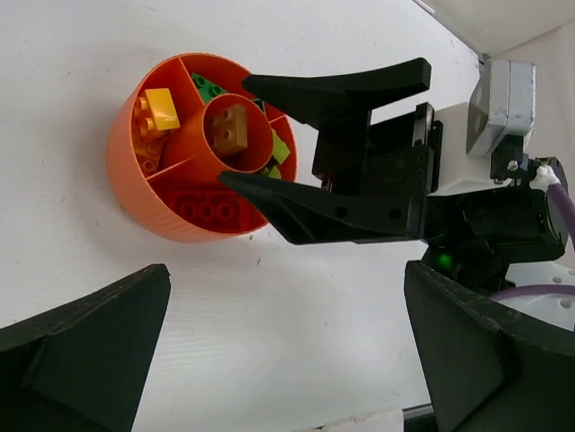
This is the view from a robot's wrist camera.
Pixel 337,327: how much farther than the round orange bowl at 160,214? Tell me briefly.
Around 19.2cm, I think.
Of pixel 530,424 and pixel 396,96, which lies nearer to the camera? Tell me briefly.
Pixel 530,424.
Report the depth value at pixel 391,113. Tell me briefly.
It's roughly 61.1cm from the lens.
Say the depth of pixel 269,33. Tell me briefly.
The depth is 49.4cm.
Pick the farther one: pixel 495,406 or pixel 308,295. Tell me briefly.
Pixel 308,295 is further away.
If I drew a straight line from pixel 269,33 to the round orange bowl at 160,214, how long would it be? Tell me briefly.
~30.8cm
